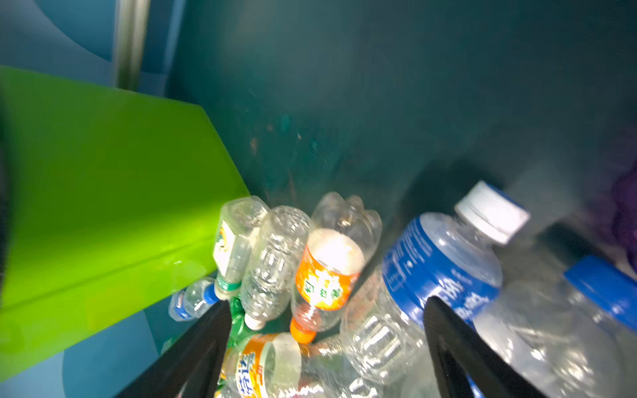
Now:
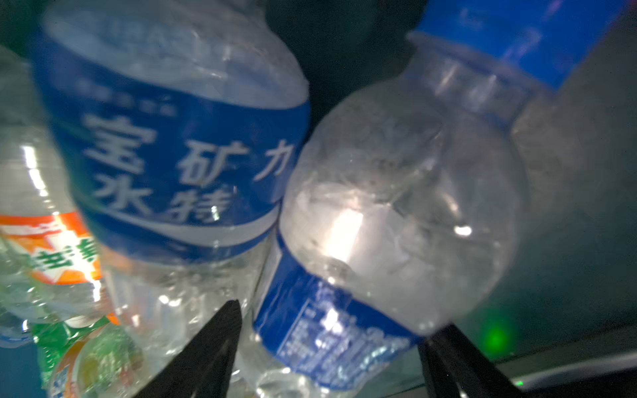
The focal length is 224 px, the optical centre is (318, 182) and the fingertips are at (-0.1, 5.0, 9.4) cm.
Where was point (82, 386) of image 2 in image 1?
[264, 372]
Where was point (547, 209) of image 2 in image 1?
out of view
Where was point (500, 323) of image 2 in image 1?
out of view
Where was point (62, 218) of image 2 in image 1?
[339, 276]
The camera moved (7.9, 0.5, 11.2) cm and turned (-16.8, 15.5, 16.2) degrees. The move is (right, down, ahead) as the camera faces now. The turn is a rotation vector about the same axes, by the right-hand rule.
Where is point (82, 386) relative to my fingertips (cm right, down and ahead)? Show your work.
Same point in image 1: (264, 372)
Lens distortion: small
Without the rotation = (264, 372) rotated by (16.8, -15.5, -16.2) degrees = (254, 302)
Shift in x = 254 - 82 = 172 px
Pixels from centre = 254 - 318 = -64 px
Depth = (focal length × move right - pixels from centre × move ahead) / shift = (224 × 7.9 - (-64) × 11.2) / 172 = (1769.6 - (-716.8)) / 172 = 2486.4 / 172 = 14.5 cm
Right of the camera ≈ -15.3 cm
Down from the camera ≈ 12.4 cm
From the fingertips = (right, down, depth) - fingertips = (-15.3, 12.4, 14.5) - (-0.1, 5.0, 9.4) = (-15.2, 7.4, 5.1) cm
Would the fingertips close on that exact spot? no
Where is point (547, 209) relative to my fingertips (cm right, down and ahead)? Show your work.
Same point in image 1: out of view, so can't triangulate
Depth ≈ 8.3 cm
Right of the camera = (x - centre x) × depth / focal length = (547 - 318) × 8.3 / 224 = 8.5 cm
Down from the camera = (y - centre y) × depth / focal length = (209 - 182) × 8.3 / 224 = 1.0 cm
From the fingertips = (right, down, depth) - fingertips = (8.5, 1.0, 8.3) - (-0.1, 5.0, 9.4) = (8.6, -4.0, -1.1) cm
Would the fingertips close on that exact spot? no
